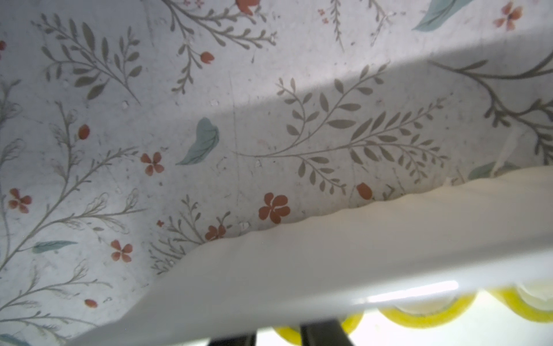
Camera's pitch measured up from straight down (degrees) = 11
